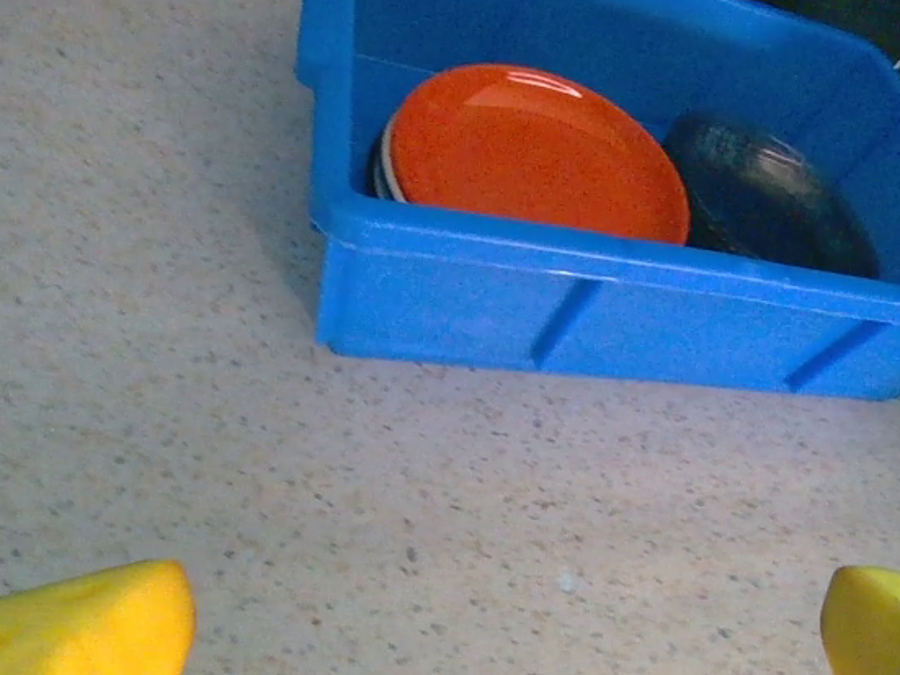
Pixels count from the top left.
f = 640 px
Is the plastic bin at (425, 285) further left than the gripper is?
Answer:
Yes
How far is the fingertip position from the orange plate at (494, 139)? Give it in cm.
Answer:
28.3cm
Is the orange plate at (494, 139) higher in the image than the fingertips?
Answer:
Yes
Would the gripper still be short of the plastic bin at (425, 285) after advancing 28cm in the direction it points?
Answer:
No
